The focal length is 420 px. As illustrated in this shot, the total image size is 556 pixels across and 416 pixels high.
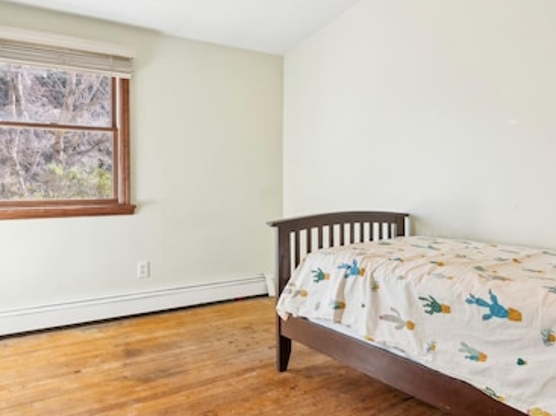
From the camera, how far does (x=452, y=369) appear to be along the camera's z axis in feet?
4.55

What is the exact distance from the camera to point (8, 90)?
96.8 inches

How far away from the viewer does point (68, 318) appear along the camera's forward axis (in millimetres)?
2673

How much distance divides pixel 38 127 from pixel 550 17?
2811 millimetres

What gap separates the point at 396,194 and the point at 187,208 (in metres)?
1.51

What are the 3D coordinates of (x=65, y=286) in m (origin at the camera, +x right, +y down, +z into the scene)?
(-1.39, 0.51, 2.68)

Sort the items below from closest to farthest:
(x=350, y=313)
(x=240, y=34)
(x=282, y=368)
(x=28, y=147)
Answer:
(x=350, y=313)
(x=282, y=368)
(x=28, y=147)
(x=240, y=34)

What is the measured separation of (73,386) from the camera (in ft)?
6.30

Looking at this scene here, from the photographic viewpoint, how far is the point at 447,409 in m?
1.43

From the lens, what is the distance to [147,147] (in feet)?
9.63

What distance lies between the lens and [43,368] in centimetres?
210

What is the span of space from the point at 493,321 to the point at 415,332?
0.27 m

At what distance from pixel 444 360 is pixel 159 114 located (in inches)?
94.7

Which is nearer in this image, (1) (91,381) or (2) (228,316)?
(1) (91,381)

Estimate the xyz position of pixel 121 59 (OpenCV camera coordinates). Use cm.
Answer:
(-107, -102, 278)

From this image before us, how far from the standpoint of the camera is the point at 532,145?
197 centimetres

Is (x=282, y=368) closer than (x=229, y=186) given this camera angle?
Yes

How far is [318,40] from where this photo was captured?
3.13 m

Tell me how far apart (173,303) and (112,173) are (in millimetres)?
1037

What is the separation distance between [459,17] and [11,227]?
284 centimetres

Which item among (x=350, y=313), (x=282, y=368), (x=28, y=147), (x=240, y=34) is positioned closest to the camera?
(x=350, y=313)

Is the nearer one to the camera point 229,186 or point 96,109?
point 96,109

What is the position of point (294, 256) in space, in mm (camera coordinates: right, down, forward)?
(77, 236, 2109)
